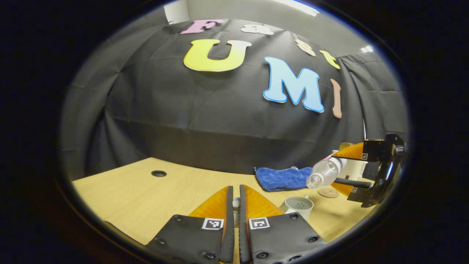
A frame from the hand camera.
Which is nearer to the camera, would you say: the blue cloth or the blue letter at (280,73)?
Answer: the blue cloth
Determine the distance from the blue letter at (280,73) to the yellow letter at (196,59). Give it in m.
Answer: around 0.431m
